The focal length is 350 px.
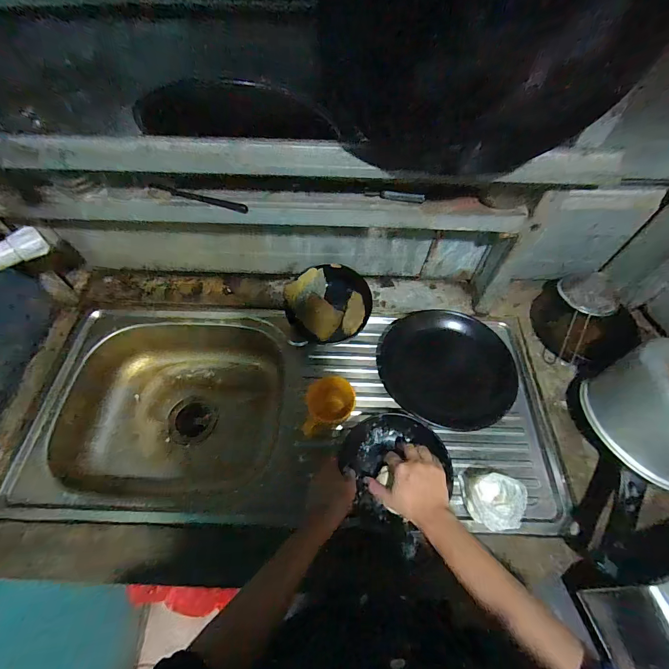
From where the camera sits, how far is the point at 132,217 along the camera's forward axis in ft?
1.890

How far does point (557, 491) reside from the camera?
593 mm

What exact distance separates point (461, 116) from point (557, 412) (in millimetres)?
531

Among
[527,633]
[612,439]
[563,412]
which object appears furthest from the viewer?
[563,412]

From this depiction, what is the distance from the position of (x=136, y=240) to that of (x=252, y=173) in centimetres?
37.1

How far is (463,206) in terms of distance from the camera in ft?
1.797

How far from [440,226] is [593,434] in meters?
0.435

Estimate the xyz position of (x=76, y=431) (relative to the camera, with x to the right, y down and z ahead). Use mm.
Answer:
(-492, 186, 672)

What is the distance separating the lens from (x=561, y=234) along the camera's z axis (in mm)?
691

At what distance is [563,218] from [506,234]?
170 mm

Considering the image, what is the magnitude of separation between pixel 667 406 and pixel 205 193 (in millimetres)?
763

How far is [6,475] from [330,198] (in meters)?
0.685

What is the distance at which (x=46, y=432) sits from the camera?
0.633 metres

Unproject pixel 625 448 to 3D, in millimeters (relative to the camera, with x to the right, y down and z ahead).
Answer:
(463, 181, 559)

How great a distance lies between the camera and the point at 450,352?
69.4 centimetres

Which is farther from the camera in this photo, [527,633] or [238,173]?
[238,173]

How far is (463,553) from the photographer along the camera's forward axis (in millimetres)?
442

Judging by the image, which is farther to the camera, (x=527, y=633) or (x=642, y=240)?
(x=642, y=240)

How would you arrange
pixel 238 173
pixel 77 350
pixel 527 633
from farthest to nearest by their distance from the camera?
pixel 77 350 → pixel 238 173 → pixel 527 633

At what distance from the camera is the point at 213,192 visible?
0.549 meters

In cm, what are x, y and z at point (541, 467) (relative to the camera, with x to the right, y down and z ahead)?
(36.3, 23.3, 61.8)

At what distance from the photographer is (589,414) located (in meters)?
0.597
